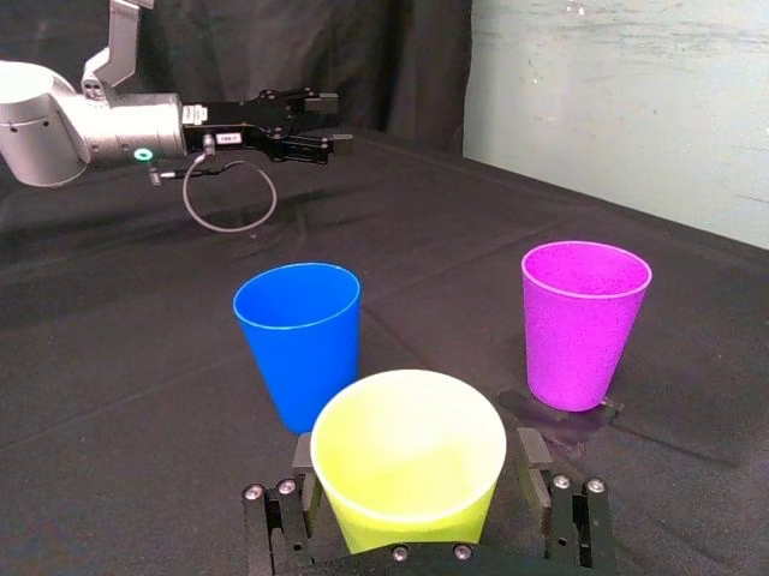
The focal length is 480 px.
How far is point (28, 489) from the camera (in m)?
0.244
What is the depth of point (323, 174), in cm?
67.1
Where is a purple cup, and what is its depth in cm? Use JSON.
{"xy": [567, 327], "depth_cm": 23.1}
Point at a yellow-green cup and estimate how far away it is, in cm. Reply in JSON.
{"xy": [410, 443], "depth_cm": 18.6}
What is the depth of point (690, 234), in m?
0.449
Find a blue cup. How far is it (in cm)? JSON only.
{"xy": [297, 311], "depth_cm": 27.4}
